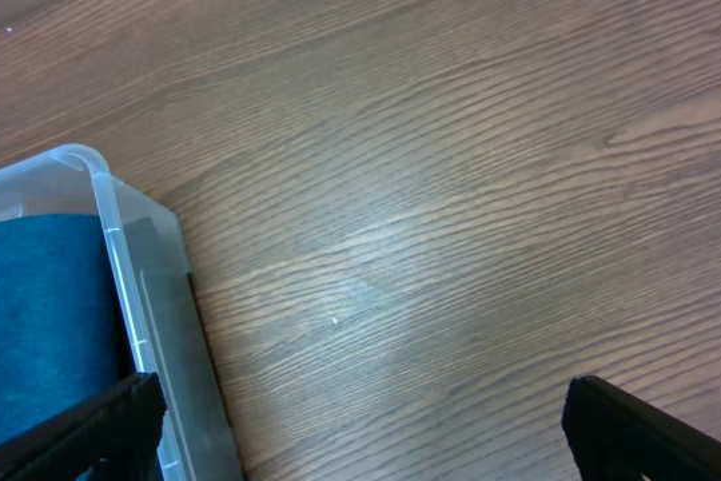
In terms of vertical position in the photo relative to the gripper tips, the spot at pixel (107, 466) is further down.
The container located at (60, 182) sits 36.6 cm from the gripper's fingertips.
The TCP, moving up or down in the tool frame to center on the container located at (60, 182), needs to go 3.3 cm down.
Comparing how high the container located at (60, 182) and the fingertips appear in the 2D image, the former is higher.
